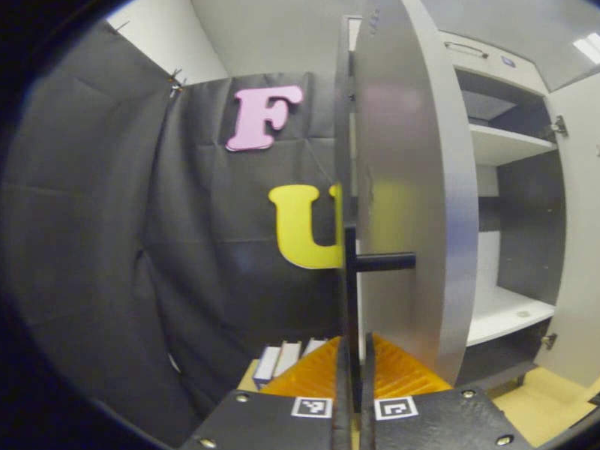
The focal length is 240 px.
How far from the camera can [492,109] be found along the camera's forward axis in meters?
0.419

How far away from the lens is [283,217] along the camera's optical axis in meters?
0.802

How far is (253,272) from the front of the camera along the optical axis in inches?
32.15

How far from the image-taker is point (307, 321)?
819mm

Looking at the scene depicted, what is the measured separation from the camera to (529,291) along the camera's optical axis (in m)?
0.391

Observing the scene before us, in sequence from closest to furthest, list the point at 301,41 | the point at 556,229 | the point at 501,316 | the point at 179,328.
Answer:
1. the point at 556,229
2. the point at 501,316
3. the point at 179,328
4. the point at 301,41

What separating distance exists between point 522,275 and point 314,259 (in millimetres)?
662

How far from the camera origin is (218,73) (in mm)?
889

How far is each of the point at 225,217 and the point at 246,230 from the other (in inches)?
3.59

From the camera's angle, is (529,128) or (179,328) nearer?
(529,128)

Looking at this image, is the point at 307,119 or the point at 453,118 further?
the point at 307,119

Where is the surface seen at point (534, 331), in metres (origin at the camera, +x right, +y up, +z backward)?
(0.592, -0.347, -0.341)

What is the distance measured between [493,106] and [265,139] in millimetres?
761

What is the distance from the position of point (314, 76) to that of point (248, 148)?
1.455ft

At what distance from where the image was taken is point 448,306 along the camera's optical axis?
10.1 centimetres

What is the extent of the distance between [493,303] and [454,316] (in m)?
0.618

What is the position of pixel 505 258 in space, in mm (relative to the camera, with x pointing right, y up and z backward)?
(591, -121, -508)

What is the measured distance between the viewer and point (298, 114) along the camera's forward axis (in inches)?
32.54

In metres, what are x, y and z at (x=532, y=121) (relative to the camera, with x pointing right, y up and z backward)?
(0.542, 0.292, -0.317)

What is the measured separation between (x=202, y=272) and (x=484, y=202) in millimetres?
947

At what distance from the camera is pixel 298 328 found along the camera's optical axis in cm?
81.8

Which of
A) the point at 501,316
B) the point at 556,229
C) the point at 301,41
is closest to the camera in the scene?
the point at 556,229

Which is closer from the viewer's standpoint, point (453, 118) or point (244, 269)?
point (453, 118)
